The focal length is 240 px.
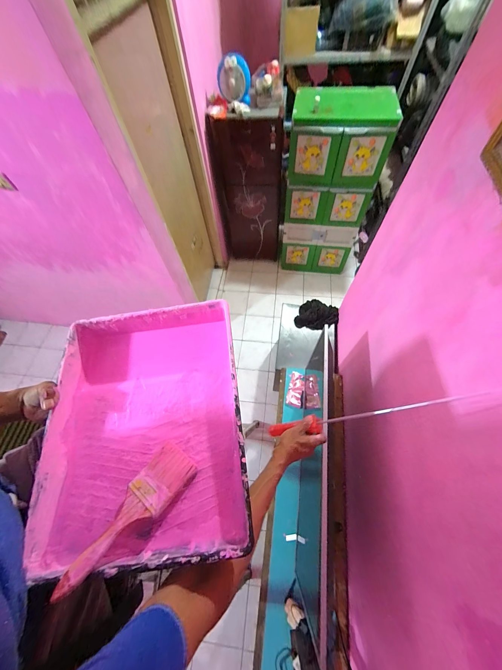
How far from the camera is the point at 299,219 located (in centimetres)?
256.0

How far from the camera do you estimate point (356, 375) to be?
151.8 cm

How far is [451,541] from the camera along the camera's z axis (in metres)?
0.607

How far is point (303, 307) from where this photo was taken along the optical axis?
1.900m

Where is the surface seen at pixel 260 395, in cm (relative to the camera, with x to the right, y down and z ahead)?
(9.8, 58.9, 235.9)

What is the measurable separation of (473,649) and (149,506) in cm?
75.0

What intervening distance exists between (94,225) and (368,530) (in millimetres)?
1930

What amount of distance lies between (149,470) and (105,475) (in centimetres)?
7.0

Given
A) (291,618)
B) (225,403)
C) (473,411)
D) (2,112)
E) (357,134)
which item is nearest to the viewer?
(225,403)

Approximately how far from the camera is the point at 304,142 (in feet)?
6.262

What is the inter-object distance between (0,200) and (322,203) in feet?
7.650

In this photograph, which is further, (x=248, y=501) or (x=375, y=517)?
(x=375, y=517)

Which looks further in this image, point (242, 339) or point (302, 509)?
point (242, 339)

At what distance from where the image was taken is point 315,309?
186.9 cm

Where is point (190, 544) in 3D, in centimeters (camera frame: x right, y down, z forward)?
(-7.6, 26.2, 30.2)

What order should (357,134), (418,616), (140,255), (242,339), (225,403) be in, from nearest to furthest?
(225,403)
(418,616)
(140,255)
(357,134)
(242,339)

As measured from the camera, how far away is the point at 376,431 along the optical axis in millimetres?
1045

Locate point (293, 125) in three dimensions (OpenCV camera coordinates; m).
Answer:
(0.319, -1.578, 1.812)

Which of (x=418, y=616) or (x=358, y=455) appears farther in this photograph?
(x=358, y=455)

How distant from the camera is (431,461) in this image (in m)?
0.715

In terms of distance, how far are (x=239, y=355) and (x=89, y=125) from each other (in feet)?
6.747

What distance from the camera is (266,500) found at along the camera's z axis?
0.414m

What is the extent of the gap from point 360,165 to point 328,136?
363 mm
